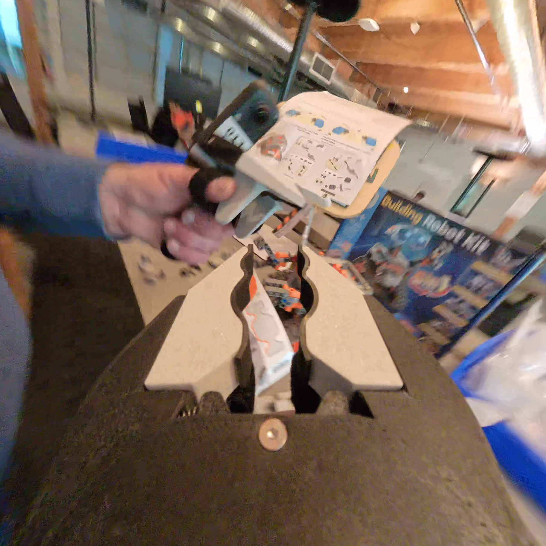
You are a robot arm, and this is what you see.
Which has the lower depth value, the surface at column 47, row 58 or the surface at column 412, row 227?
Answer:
the surface at column 412, row 227
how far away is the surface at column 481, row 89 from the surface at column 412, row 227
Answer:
about 5.94 meters
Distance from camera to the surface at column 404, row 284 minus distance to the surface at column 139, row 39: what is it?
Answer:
about -3.84 meters
